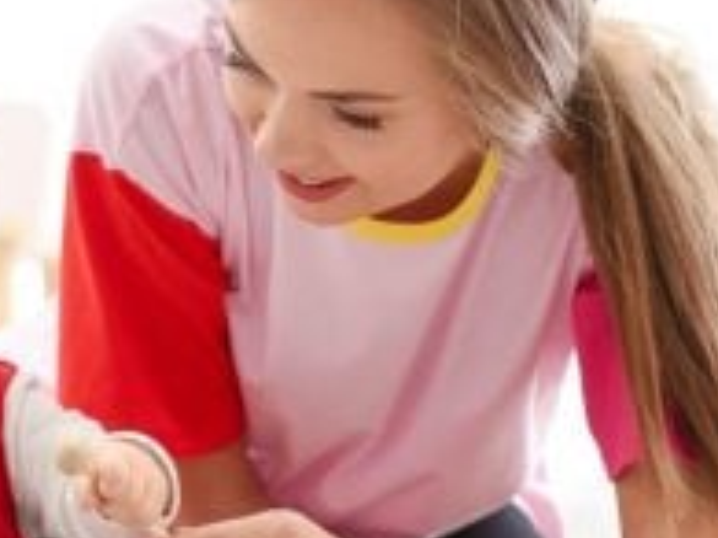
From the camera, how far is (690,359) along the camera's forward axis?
1459mm

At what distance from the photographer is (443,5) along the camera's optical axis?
4.24 ft

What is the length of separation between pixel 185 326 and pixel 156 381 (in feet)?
0.11

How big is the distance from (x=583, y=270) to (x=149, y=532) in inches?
12.4

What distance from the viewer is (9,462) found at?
1.40 m

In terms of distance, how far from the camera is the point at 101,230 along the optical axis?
1.52m

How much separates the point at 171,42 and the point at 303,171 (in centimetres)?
23

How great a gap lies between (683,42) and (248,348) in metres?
0.28

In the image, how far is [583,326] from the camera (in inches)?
60.0

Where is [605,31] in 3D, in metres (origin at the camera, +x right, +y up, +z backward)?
(0.13, 0.12, -1.48)

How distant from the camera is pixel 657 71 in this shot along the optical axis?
4.81 feet

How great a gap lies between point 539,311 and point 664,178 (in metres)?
0.13

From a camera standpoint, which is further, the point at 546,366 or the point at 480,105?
the point at 546,366

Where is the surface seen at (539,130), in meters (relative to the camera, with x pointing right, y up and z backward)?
(0.09, 0.07, -1.38)

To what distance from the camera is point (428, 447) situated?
1580 millimetres

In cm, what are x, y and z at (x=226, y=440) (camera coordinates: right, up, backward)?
(-7, -9, -154)

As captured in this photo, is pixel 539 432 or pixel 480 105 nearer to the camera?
pixel 480 105

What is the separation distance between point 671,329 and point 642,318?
2 cm

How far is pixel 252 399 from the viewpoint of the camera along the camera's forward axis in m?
1.56

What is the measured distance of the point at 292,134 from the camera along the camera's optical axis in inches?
51.2
